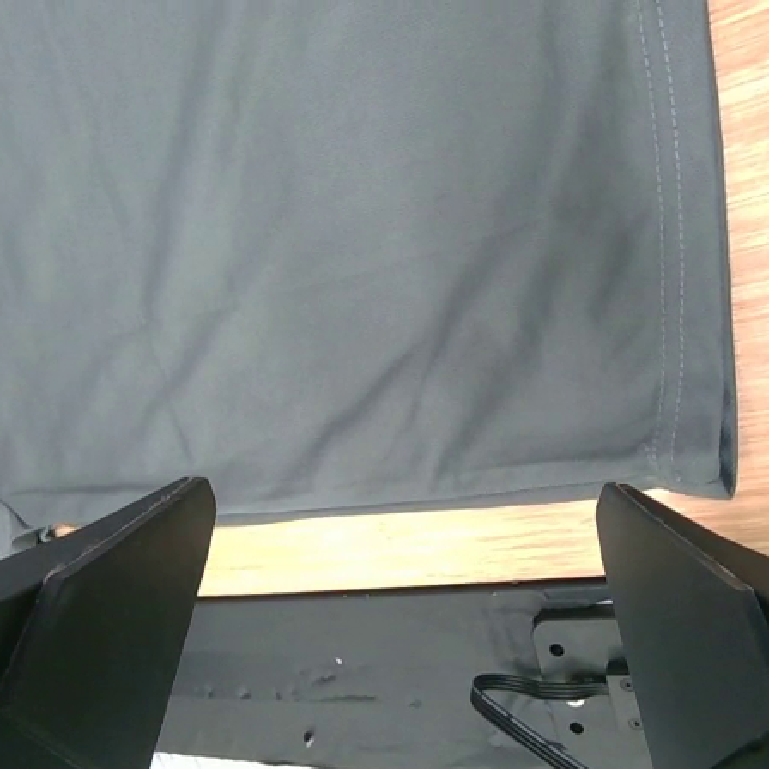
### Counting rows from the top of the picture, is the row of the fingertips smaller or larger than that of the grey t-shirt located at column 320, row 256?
larger

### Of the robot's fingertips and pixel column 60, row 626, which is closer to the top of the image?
the robot's fingertips

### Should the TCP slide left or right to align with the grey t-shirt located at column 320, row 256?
left

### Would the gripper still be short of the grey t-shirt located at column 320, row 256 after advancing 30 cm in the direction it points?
no

